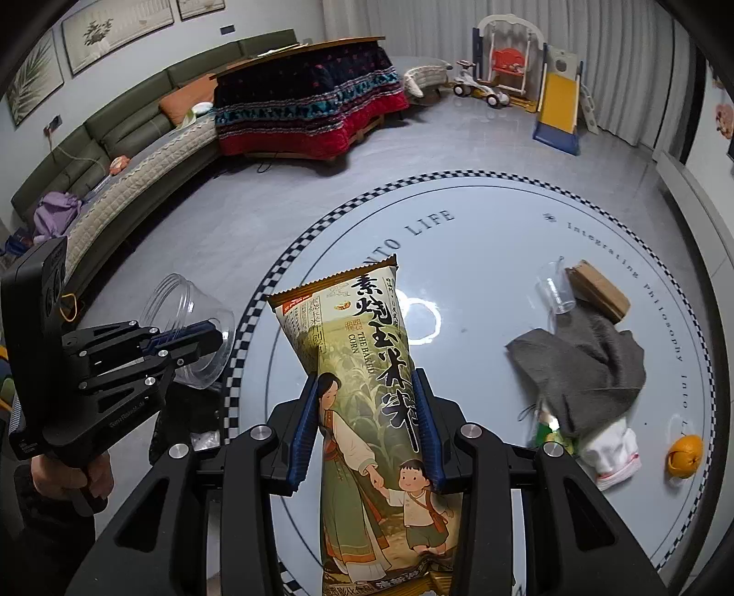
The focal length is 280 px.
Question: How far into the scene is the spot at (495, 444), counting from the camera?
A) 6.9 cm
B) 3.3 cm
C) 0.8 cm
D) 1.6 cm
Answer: A

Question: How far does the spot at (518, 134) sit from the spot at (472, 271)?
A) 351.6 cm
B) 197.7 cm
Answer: B

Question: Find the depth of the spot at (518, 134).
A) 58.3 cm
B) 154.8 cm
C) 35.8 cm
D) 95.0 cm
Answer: B

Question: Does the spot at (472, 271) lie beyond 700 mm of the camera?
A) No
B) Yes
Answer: A

